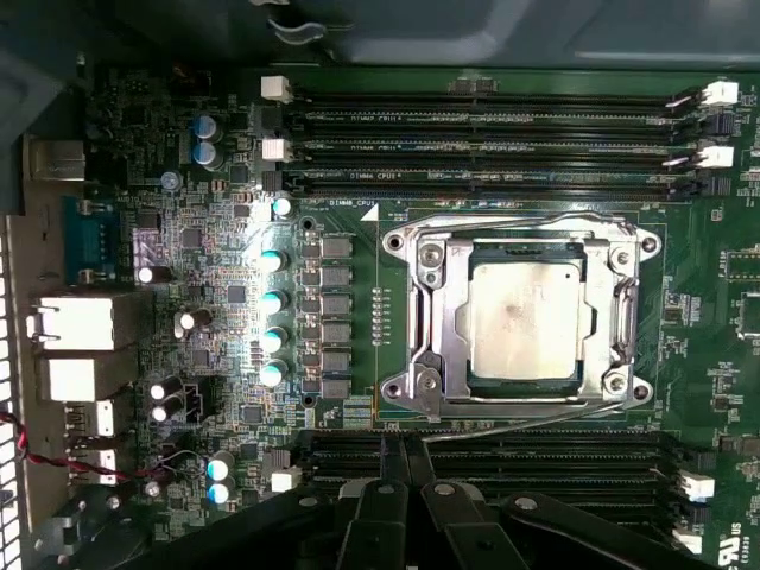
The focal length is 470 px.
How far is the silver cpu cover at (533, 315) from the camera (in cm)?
17.0
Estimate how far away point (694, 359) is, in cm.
17.7
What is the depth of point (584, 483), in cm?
17.7
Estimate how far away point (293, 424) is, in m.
0.179
